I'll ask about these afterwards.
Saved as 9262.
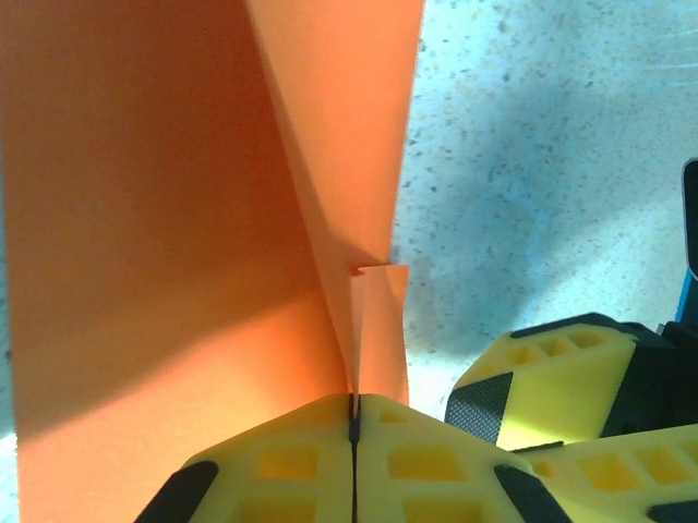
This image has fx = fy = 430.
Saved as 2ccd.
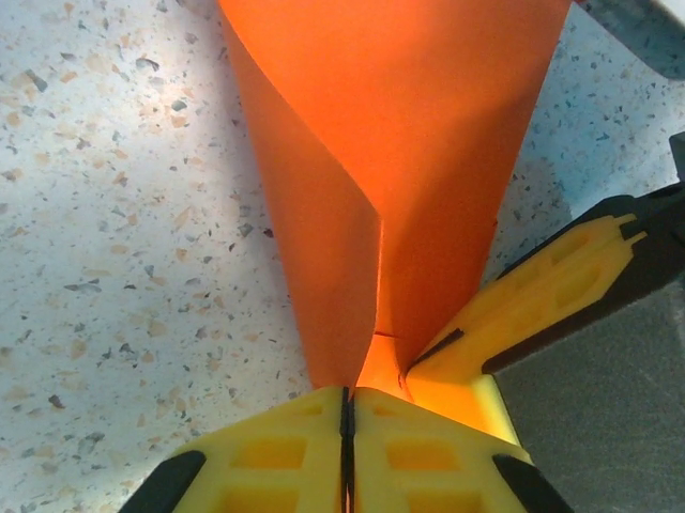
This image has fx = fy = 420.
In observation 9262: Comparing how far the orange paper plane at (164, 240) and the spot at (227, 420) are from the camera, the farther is the spot at (227, 420).
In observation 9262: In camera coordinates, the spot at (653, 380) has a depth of 143 millimetres.
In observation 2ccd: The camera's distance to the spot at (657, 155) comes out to 143 millimetres.
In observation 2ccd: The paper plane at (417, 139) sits 114 millimetres from the camera.
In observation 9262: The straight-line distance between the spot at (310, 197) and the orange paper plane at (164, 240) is 39 millimetres.
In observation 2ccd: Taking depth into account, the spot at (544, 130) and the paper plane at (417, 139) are 44 millimetres apart.
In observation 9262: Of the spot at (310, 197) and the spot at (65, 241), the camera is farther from the spot at (310, 197).
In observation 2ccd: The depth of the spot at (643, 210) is 87 millimetres.
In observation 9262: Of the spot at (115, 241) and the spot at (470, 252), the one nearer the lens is the spot at (115, 241).
